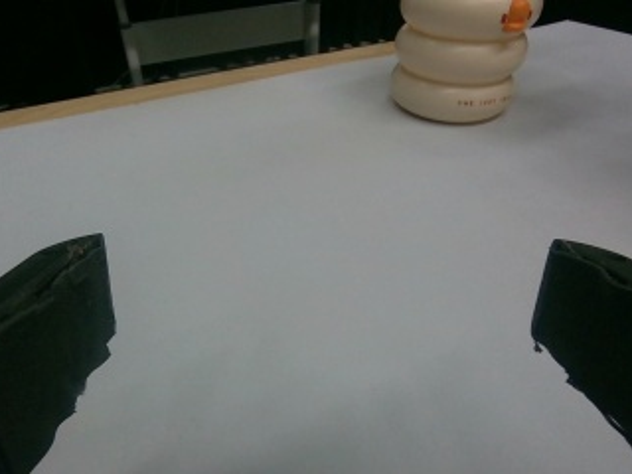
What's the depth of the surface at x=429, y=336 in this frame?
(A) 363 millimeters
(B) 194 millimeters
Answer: (B) 194 millimeters
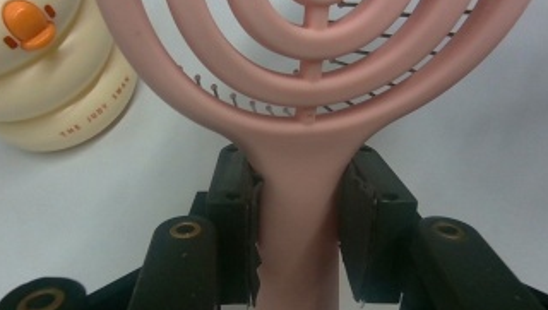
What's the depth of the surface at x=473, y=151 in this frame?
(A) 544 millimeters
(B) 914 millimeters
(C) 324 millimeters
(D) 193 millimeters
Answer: (D) 193 millimeters
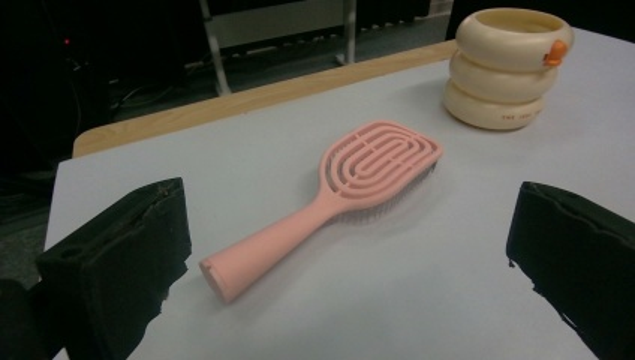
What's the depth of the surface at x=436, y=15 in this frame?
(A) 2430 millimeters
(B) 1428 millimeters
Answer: (A) 2430 millimeters
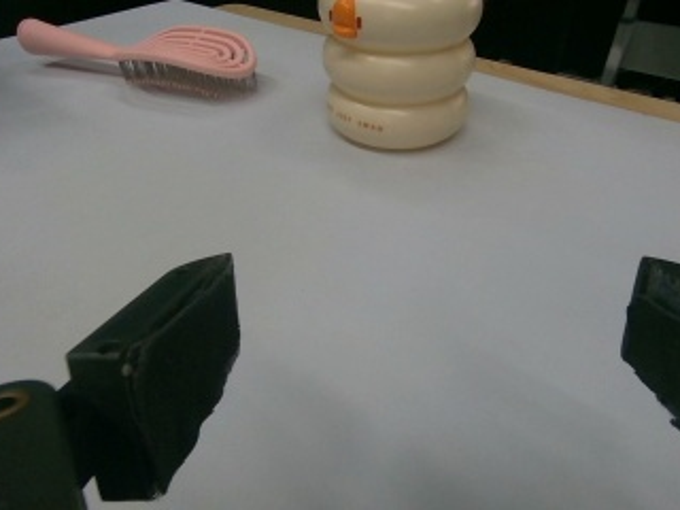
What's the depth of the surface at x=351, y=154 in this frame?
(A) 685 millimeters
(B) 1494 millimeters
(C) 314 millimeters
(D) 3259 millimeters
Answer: (C) 314 millimeters
